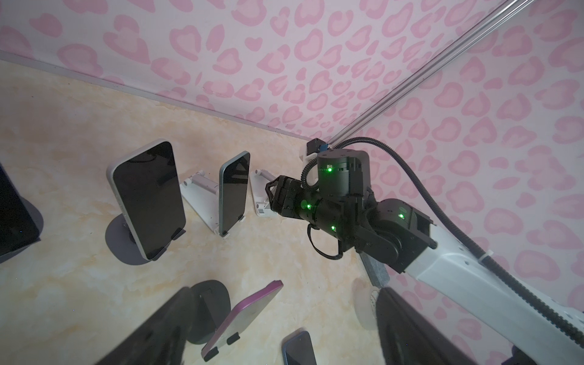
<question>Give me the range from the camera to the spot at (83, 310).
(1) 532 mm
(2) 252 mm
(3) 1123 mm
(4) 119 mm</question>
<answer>2</answer>
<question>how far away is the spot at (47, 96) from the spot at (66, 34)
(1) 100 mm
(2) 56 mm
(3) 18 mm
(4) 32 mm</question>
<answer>1</answer>
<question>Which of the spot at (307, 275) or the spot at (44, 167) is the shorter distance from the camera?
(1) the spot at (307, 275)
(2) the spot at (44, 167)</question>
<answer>2</answer>
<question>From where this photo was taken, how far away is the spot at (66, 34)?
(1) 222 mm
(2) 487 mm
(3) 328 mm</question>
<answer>3</answer>
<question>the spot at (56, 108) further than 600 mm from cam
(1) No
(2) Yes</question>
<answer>1</answer>
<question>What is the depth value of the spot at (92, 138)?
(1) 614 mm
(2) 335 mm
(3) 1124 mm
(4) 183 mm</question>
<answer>2</answer>
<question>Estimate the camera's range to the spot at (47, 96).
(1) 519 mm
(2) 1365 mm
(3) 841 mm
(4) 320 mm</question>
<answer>4</answer>
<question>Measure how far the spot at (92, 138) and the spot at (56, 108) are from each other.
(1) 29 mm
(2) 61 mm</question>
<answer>2</answer>
